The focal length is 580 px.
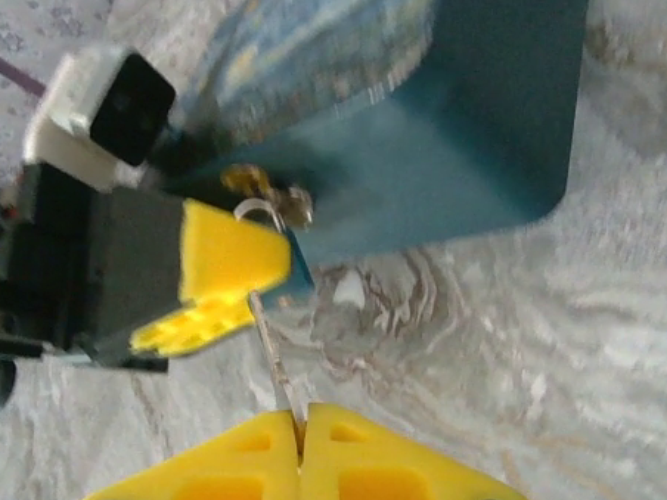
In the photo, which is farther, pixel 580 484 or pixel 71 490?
pixel 71 490

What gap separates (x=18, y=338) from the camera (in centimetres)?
18.9

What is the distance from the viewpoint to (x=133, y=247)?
195 mm

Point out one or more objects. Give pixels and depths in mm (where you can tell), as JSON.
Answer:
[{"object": "padlock", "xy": [264, 201], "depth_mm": 209}, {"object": "thin metal key", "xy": [273, 362]}]

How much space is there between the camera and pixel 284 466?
0.07 m

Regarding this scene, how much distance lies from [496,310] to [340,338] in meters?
0.08

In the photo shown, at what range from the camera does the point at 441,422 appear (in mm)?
238

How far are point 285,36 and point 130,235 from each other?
9.5 centimetres

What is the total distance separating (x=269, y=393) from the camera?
31.1 cm

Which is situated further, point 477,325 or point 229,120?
point 477,325

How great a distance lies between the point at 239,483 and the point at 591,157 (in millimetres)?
196

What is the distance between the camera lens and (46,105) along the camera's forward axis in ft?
0.73

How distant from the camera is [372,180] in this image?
18.5 centimetres

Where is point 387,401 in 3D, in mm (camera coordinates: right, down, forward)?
(23, 66, 258)

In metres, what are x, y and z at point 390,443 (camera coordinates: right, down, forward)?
(0.008, 0.026, 0.080)

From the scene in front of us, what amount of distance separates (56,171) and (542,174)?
6.46 inches

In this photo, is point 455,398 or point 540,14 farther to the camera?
point 455,398

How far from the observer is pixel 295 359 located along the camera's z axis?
306 millimetres
